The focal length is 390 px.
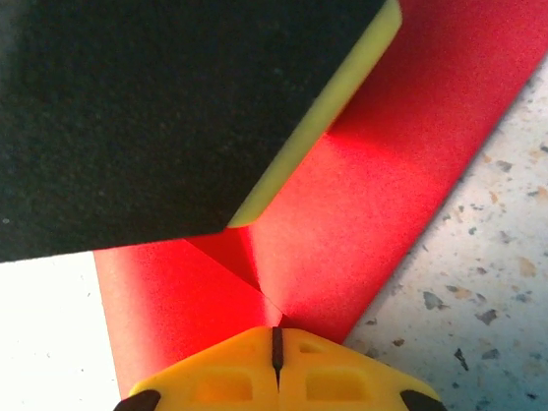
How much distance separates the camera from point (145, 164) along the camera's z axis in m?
0.04

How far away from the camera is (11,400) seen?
175 millimetres

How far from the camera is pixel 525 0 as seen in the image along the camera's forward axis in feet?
0.21

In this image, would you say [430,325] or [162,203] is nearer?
[162,203]

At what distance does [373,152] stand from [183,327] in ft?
0.22

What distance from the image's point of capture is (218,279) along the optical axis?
101 millimetres

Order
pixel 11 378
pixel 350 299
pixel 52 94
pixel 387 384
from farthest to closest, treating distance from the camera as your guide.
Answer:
pixel 11 378 > pixel 350 299 > pixel 387 384 > pixel 52 94

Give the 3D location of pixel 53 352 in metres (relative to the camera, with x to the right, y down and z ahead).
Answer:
(-0.089, 0.059, 0.154)

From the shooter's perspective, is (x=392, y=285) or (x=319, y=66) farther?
(x=392, y=285)

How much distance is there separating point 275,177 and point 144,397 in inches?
1.59

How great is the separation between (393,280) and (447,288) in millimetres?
11

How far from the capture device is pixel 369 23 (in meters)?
0.04

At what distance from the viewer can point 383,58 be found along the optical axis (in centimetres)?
7.7

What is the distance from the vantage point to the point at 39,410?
162 mm

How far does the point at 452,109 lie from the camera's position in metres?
0.07

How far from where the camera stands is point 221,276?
0.331 feet

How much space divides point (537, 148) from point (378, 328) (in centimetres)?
4.7

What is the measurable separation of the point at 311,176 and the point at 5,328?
0.17m

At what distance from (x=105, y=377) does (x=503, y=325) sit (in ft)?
0.42

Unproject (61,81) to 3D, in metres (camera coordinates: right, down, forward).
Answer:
(-0.018, -0.011, 0.033)

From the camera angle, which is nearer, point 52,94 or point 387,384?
point 52,94

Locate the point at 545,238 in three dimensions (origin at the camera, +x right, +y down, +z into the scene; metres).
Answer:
(0.047, 0.006, 0.067)

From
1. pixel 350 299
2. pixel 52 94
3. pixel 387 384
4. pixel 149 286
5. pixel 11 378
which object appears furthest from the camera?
pixel 11 378
